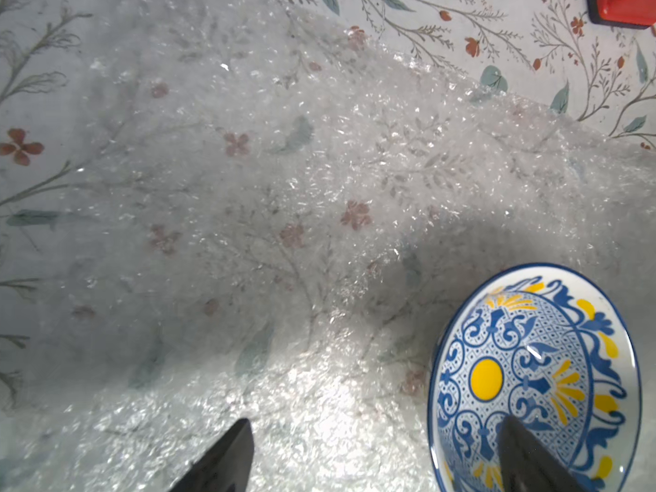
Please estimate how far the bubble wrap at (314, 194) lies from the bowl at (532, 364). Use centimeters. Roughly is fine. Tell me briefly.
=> 16cm
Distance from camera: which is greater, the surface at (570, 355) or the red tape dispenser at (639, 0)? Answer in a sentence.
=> The red tape dispenser at (639, 0) is more distant.
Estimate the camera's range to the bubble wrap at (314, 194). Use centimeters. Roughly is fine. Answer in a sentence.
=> That's 17cm.
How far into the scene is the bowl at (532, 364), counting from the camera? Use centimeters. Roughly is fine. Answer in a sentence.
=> That's 17cm.
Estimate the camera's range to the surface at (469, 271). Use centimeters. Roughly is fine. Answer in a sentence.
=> The depth is 18cm.
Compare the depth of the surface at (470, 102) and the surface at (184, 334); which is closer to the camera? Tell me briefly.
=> Going with the surface at (184, 334).
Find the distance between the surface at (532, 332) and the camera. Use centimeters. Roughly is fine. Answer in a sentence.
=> That's 17cm.
